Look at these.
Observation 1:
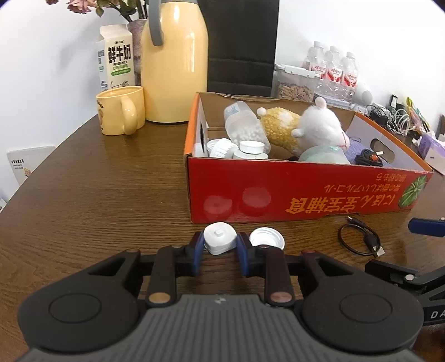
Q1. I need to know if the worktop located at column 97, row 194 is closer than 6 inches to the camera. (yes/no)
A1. No

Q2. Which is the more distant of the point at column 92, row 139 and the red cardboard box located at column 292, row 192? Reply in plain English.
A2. The point at column 92, row 139, I'd say.

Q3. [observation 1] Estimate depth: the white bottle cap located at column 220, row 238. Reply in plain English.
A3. The camera is 6.2 inches from the white bottle cap located at column 220, row 238.

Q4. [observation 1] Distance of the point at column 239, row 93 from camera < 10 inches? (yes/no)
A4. No

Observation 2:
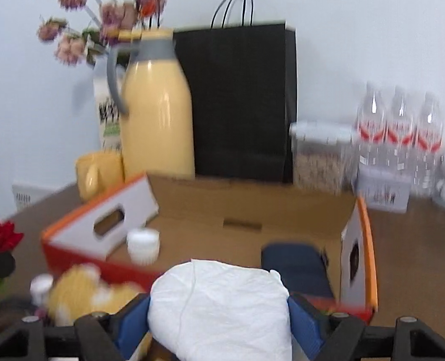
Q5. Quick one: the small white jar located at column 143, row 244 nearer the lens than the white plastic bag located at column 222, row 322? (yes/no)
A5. No

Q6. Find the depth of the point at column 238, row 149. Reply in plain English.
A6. Depth: 24.9 inches.

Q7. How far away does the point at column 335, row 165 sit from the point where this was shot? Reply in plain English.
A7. About 21.3 inches from the camera.

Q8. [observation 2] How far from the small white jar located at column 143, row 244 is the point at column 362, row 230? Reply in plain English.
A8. 10.1 inches or so.

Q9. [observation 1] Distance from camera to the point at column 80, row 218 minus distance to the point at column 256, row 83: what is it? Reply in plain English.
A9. I'd say -11.6 inches.

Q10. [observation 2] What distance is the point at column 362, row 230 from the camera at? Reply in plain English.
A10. Around 12.4 inches.

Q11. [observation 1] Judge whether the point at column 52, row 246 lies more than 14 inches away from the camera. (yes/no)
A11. No

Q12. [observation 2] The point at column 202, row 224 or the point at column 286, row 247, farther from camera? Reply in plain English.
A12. That's the point at column 202, row 224.

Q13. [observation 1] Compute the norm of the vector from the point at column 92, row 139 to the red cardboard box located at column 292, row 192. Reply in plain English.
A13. approx 14.1 inches

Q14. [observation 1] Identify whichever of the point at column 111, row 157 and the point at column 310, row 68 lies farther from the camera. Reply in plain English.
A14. My answer is the point at column 310, row 68.

